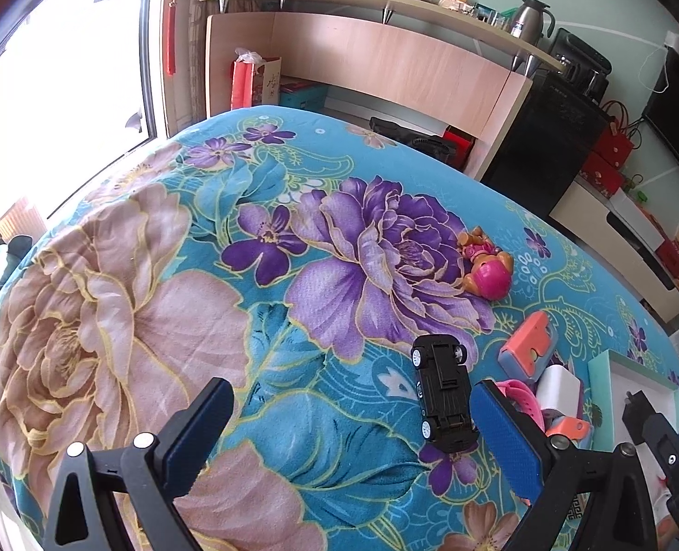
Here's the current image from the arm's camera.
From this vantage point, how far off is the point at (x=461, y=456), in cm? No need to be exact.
About 14 centimeters.
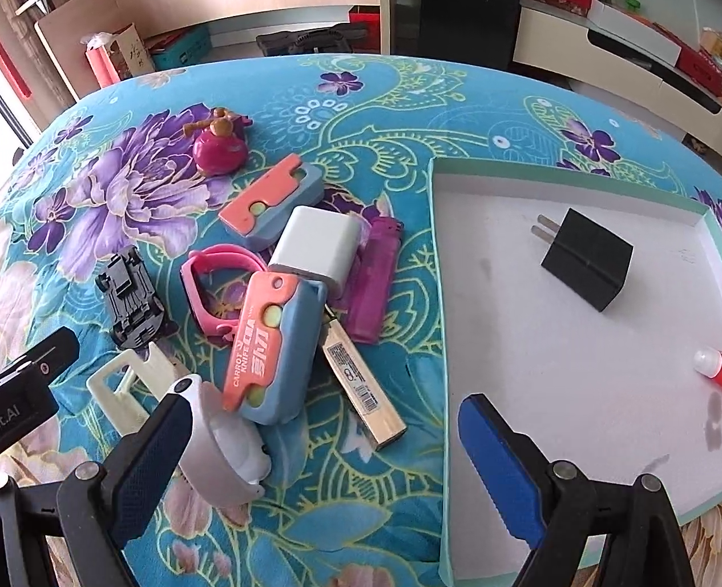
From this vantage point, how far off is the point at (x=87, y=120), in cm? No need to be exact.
About 32 centimeters.
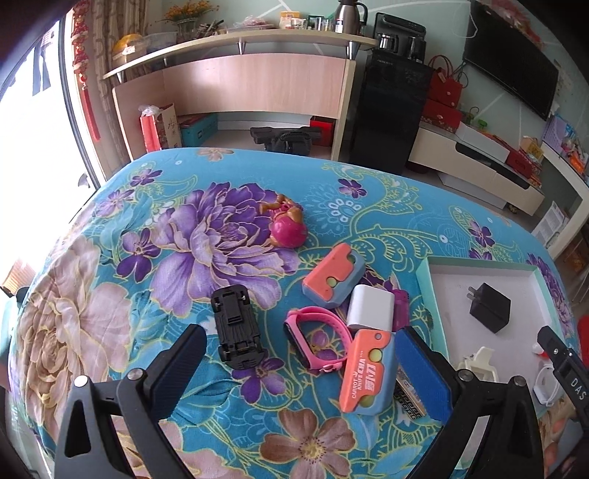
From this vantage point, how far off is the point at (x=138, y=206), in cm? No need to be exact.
About 28 centimeters.
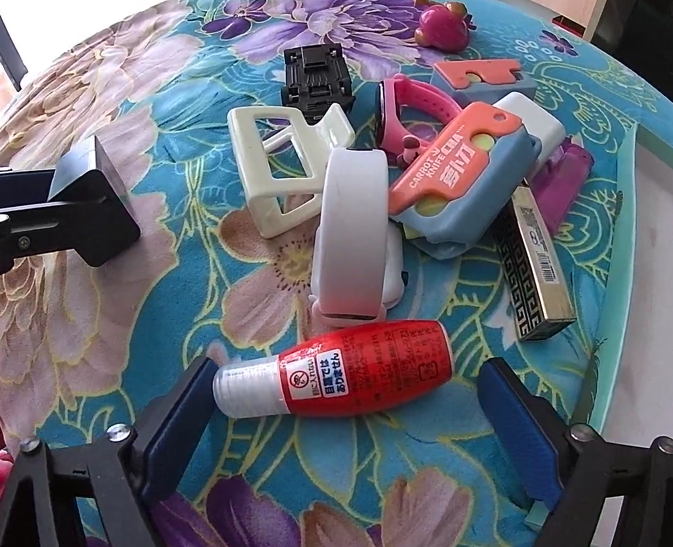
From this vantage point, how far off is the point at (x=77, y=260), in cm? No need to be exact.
About 14 centimeters.
